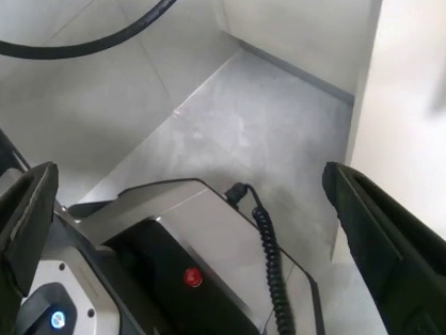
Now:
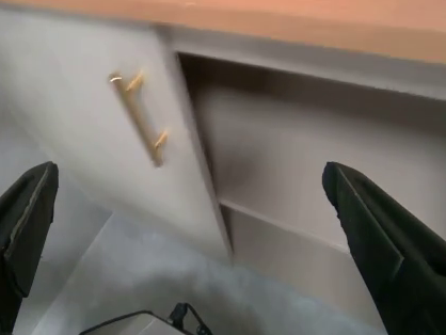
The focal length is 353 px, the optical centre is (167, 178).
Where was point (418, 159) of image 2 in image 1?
out of view
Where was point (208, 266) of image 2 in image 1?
[335, 116]
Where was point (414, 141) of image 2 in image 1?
out of view
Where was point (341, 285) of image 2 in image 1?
out of view
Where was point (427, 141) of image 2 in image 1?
out of view
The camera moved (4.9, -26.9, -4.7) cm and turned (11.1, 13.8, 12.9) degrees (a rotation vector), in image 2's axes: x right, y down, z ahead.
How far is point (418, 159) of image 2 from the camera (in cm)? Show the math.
Same point in image 1: out of view, so can't triangulate
Depth ≈ 50.3 cm
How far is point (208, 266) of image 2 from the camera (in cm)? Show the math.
Same point in image 1: (335, 116)
Lens distortion: small
Corrected for the turn = (335, 116) rotated by (-11.1, -13.8, -12.9) degrees = (229, 163)
Parallax in y = 163 - 266 = -103 px
Pixels from centre = 163 - 178 = -15 px
Depth = (focal length * move down - pixels from centre * move ahead) / parallax = (353 * (-26.9) - (-15) * (-4.7)) / (-103) = (-9495.7 - 70.5) / (-103) = -9566.2 / (-103) = 92.9 cm
